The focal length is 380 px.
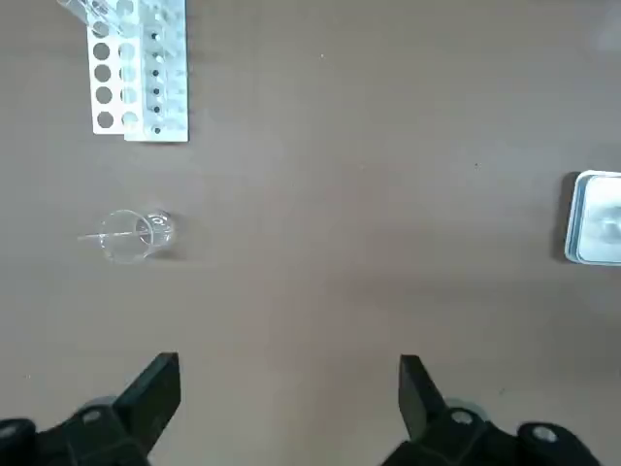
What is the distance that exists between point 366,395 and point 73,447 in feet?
2.107

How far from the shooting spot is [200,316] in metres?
0.648

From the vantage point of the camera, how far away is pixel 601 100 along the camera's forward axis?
59.7cm

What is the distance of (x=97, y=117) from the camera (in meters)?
0.510

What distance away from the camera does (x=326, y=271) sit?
2.086 feet

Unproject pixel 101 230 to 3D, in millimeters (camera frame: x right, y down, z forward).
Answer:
(-355, -13, 630)

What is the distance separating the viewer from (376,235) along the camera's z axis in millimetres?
628

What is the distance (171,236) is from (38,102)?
30.1cm

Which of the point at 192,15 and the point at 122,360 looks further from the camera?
the point at 122,360

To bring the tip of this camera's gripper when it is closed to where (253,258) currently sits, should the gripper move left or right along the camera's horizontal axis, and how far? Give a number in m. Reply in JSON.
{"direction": "left", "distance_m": 0.090}

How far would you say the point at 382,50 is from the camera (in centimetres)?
59.0

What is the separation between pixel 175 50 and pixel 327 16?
0.245 meters

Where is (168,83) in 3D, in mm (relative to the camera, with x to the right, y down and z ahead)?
(-228, -245, 593)

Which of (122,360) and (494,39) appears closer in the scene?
(494,39)

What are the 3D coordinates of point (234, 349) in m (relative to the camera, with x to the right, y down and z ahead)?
(-0.135, 0.193, 0.655)

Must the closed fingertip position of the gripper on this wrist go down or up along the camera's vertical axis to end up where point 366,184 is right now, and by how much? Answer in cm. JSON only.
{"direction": "up", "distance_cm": 13.8}

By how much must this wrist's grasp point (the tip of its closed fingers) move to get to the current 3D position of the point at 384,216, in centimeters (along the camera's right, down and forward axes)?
(12.8, -8.6, 46.7)

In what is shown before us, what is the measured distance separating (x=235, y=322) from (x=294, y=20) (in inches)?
19.73

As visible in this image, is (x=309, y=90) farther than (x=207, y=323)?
No

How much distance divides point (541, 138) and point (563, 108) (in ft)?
0.185

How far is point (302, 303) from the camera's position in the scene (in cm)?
64.3

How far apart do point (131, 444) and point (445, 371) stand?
66.6cm

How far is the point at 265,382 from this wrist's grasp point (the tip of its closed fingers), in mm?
550

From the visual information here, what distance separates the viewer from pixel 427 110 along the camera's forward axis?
601 millimetres

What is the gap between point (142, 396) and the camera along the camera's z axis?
4.34 inches
